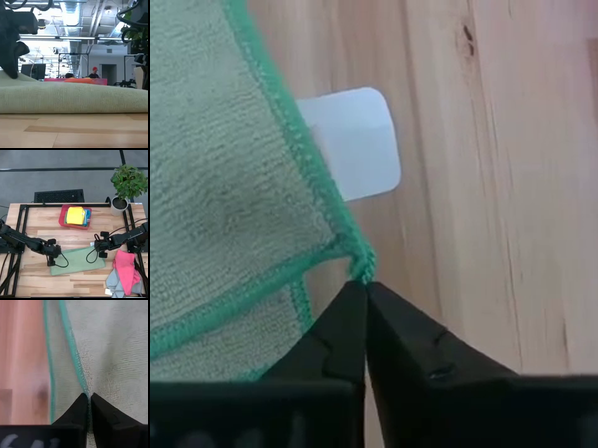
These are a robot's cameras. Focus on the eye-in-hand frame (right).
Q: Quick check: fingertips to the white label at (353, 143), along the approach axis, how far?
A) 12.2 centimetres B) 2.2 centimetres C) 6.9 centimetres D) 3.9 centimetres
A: D
